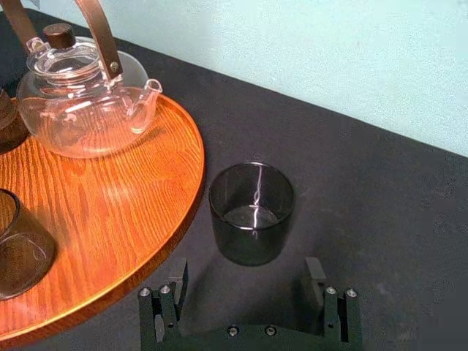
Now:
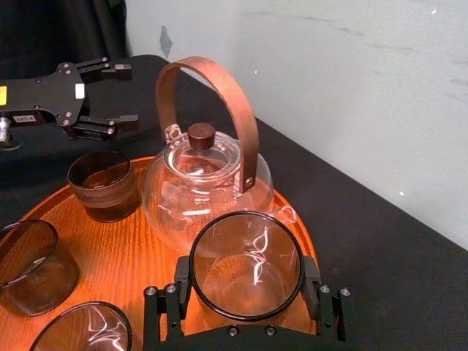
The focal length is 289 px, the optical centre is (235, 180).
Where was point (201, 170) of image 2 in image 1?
[69, 68]
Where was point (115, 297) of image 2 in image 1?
hidden
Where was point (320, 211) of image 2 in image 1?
[206, 106]
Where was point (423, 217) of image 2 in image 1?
[292, 93]
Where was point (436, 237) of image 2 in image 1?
[302, 104]
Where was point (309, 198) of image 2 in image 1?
[196, 99]
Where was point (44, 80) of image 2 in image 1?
out of view
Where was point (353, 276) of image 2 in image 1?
[236, 144]
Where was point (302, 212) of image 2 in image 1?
[190, 109]
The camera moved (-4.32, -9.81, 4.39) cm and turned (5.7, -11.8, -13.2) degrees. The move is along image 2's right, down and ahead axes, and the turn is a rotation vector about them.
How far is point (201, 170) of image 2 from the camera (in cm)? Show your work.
Match in image 1: (69, 68)
Lens distortion: small
Corrected for the turn = (69, 68) rotated by (-5.7, 11.8, 13.2) degrees = (167, 83)
Parallax in y = 83 - 170 = -87 px
Pixels from centre = 83 - 180 = -97 px
Depth = (focal length * move down - pixels from centre * move ahead) / parallax = (289 * (-9.81) - (-97) * 4.39) / (-87) = (-2835.09 - (-425.83)) / (-87) = -2409.26 / (-87) = 27.7 cm
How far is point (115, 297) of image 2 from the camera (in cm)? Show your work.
Match in image 1: hidden, so can't triangulate
Depth: about 27.4 cm
